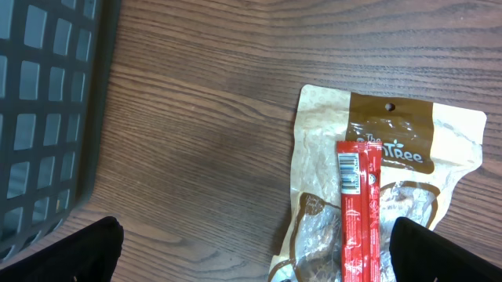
### Find: distance between gripper tips and the dark grid basket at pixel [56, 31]. In cm, please. Format: JSON
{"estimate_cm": 20.4}

### Find: distance between gripper tips and the red stick pack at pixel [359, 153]. In cm, please. Format: JSON
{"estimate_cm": 14.1}

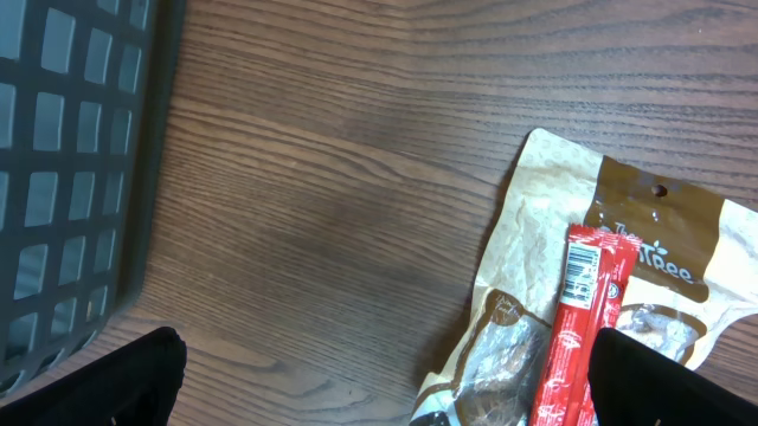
### Find: distance between gripper tips and the brown snack bag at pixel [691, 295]. In cm, please. Format: JSON
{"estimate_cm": 20.1}

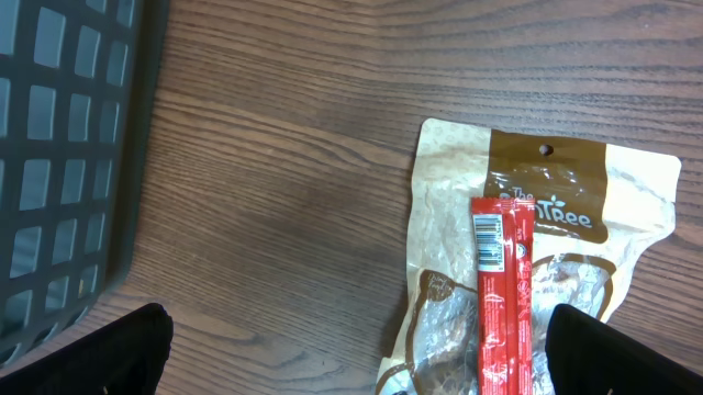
### Find: distance between gripper tips and the tan pouch. In cm, please. Format: JSON
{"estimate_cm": 19.3}

